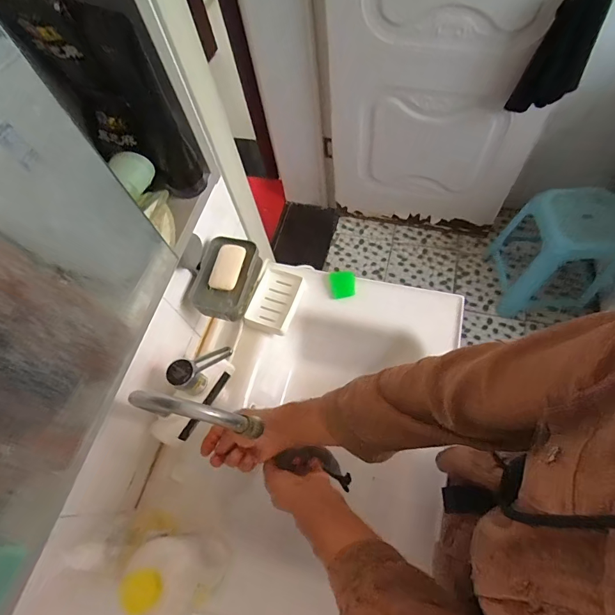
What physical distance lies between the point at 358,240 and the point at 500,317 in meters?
0.711

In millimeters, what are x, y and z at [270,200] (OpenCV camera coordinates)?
(-184, -547, 1936)

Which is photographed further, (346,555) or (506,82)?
(506,82)

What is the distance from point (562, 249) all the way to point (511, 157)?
1.264ft

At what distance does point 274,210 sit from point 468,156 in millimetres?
967

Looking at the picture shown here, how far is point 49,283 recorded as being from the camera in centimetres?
23.6

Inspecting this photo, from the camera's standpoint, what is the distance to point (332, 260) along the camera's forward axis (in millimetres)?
1722

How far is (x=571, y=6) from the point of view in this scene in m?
0.888

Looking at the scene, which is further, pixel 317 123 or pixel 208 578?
pixel 317 123

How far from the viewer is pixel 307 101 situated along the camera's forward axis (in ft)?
4.626

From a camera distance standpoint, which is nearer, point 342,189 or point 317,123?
point 317,123

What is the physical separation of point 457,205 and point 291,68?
2.778ft

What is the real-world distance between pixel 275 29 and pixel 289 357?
3.918 ft

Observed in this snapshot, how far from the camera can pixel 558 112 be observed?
1.177 m

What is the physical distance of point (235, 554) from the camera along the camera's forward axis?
1.857ft

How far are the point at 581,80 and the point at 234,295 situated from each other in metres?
1.314

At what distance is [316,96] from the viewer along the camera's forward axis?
1376 millimetres

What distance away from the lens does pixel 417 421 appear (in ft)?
1.293

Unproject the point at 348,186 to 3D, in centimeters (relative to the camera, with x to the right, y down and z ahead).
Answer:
(18.3, -52.6, 163.8)

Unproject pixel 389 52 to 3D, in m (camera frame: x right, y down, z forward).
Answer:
(0.242, -0.751, 1.101)

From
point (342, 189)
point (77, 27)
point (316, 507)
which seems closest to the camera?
point (77, 27)

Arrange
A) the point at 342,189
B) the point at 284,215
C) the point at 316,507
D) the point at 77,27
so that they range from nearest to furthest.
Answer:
the point at 77,27, the point at 316,507, the point at 342,189, the point at 284,215

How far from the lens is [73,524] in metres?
0.477
